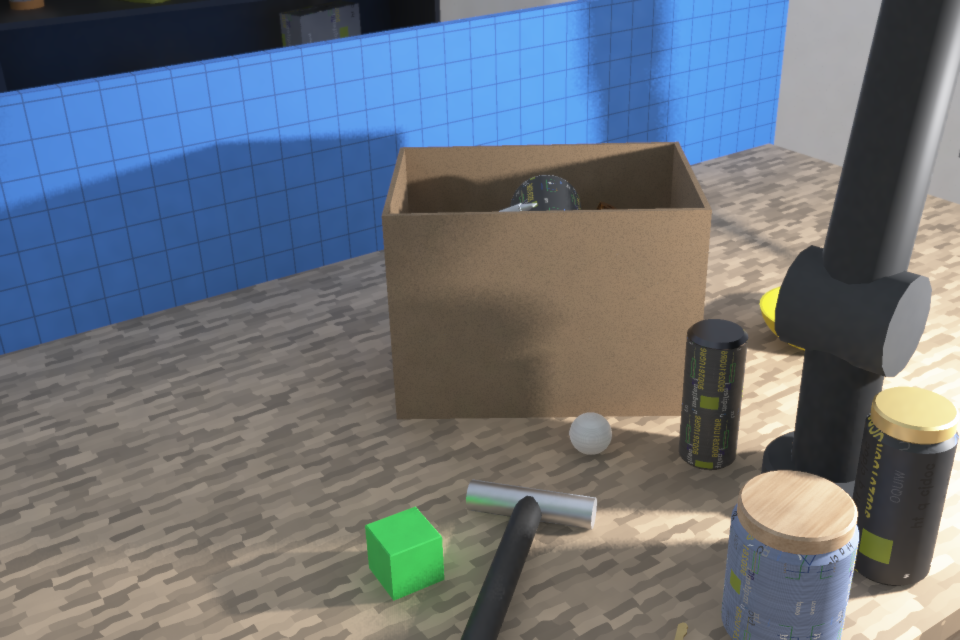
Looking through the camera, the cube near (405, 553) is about 80.9 centimeters away.
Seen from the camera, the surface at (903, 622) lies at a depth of 78.8 centimeters.
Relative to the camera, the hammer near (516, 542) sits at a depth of 84.4 centimeters.
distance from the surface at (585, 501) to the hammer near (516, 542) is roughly 7.8 centimeters
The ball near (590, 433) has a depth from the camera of 97.0 centimeters.
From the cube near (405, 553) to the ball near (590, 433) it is 23.9 centimeters.
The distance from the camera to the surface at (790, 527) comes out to 71.0 centimeters.
